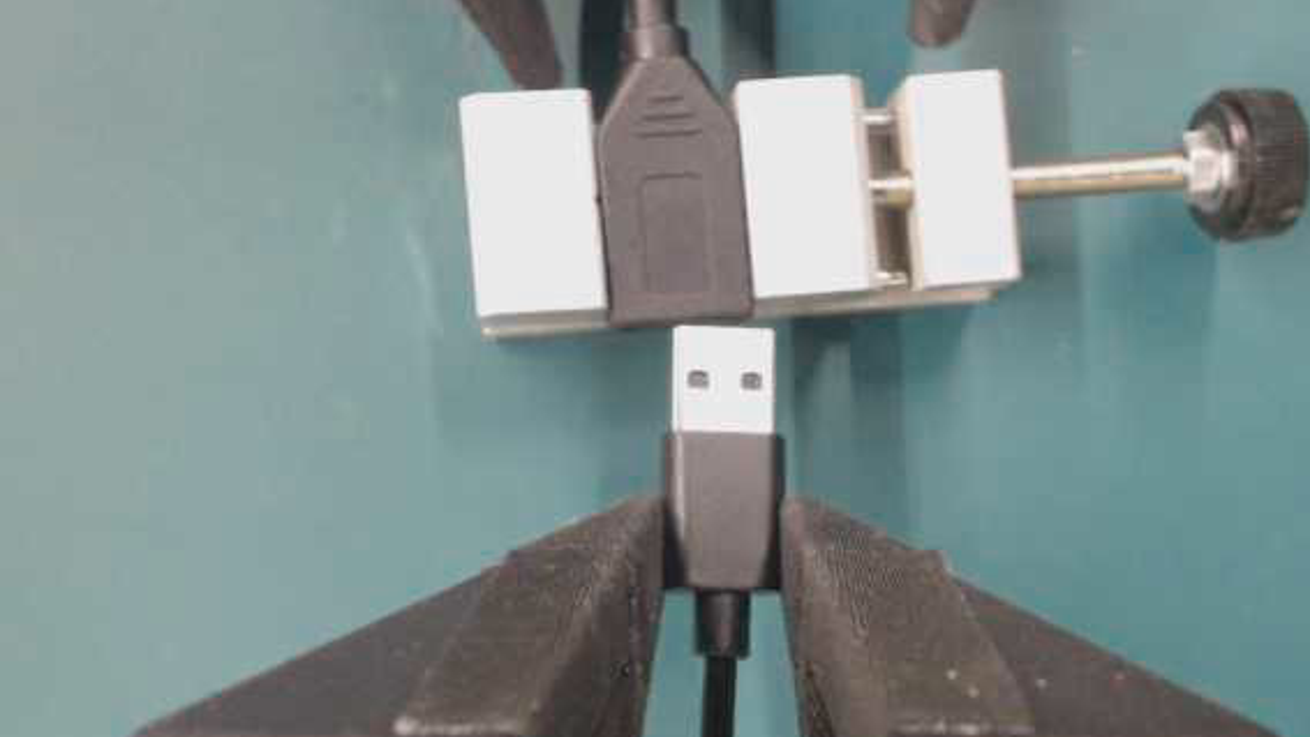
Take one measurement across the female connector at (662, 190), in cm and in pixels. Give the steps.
Physical span ≈ 1.7 cm
Edge pixels: (600, 195), (743, 184)
Span in the image = √((743 - 600)² + (195 - 184)²) = 143 px
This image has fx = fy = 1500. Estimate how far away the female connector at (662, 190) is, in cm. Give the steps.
Distance = focal length × physical span / span in the image = 1500 × 1.7 / 143 = 17.8 cm
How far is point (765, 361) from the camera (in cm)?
17.0
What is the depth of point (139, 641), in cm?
18.9
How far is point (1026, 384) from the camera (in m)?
0.21
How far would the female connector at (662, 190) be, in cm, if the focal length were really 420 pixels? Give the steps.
Distance = focal length × physical span / span in the image = 420 × 1.7 / 143 = 5.0 cm
